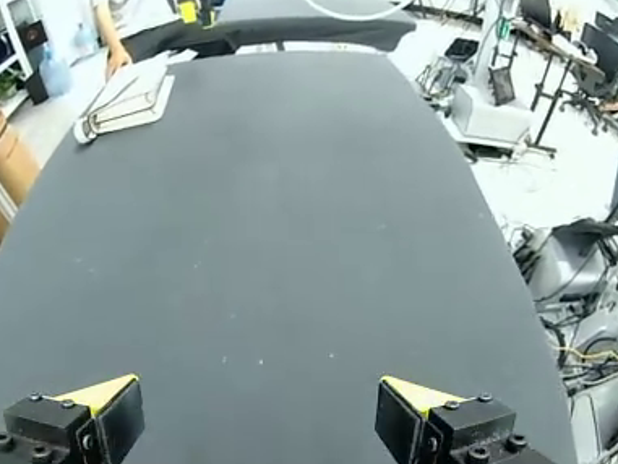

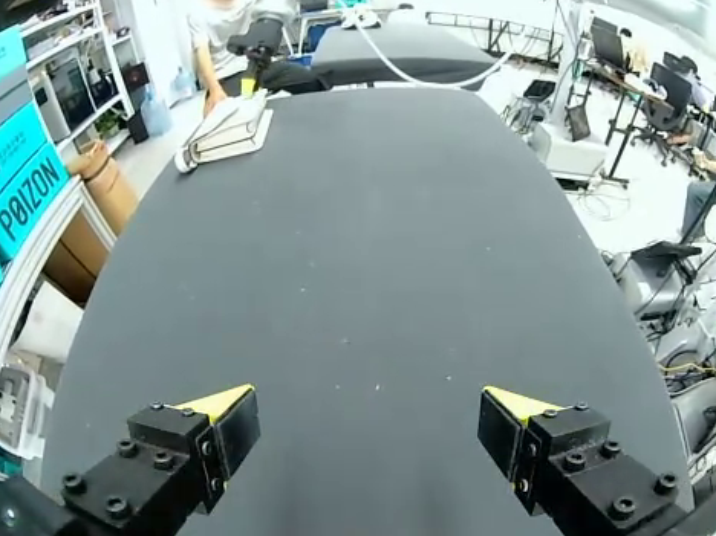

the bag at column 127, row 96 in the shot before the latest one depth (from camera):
49.4 cm
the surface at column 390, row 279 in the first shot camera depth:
33.6 cm
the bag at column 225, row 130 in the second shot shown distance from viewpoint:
50.1 cm
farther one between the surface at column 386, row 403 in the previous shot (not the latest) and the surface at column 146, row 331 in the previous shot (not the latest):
The surface at column 146, row 331 in the previous shot (not the latest)
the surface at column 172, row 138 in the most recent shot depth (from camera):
262.3 cm
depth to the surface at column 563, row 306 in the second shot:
28.5 cm
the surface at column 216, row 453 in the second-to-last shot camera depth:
22.1 cm
